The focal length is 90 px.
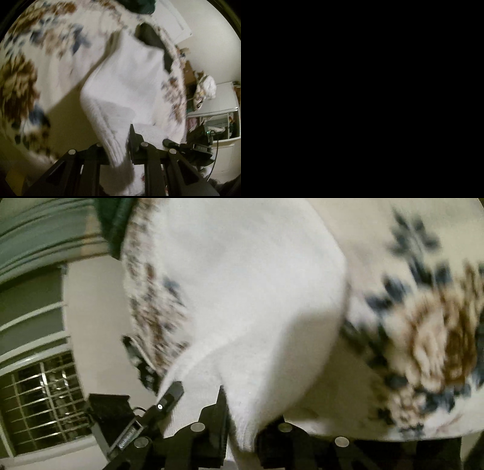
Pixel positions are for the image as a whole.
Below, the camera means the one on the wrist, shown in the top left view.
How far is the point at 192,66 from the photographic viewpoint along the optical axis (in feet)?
5.638

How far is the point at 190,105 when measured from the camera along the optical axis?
1780mm

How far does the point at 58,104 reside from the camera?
0.177 m

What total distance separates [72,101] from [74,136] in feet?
0.276

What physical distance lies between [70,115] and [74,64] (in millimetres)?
124

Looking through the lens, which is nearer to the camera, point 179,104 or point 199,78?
point 179,104

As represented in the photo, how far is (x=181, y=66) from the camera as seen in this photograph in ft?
3.169

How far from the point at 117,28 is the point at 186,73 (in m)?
1.923

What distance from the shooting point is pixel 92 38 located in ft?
0.743

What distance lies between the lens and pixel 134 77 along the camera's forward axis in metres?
0.284

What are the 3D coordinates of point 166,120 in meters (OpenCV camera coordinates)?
(0.229, 0.094, 0.427)

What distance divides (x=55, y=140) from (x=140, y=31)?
1.918ft

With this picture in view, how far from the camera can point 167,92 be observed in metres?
0.489

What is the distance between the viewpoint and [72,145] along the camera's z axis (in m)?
0.184

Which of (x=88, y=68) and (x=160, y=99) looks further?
(x=160, y=99)

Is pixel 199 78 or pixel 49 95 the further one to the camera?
pixel 199 78

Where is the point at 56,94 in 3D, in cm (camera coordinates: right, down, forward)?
(-14.9, -1.8, 17.4)
